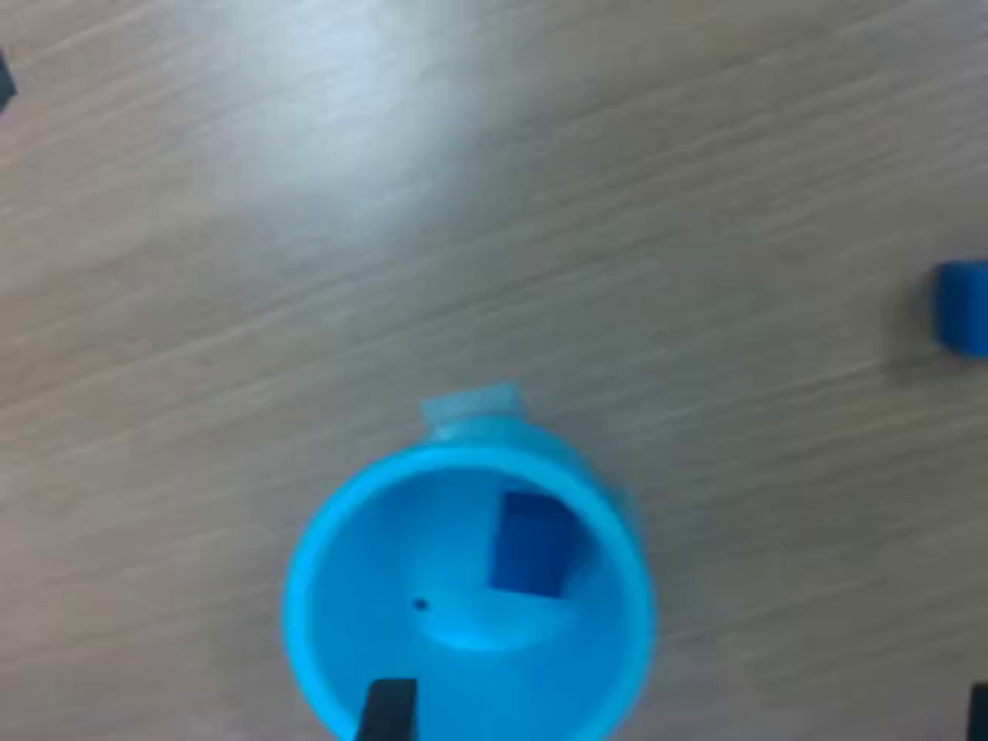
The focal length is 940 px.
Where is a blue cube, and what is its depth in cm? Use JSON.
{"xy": [962, 278], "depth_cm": 27.9}
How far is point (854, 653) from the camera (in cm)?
32.4
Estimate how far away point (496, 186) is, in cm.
30.5
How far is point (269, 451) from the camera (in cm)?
32.8
